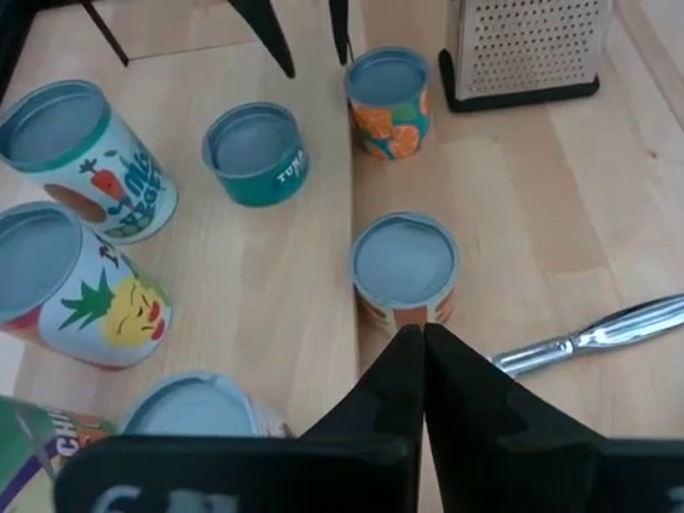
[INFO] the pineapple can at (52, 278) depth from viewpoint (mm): 225
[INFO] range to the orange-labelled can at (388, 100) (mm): 345
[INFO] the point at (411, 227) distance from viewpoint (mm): 287
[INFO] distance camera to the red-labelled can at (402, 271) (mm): 274
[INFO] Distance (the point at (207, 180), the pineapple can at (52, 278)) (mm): 139
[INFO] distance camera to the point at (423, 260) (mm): 275
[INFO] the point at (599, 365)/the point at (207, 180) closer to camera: point at (599, 365)
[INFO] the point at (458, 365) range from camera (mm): 80
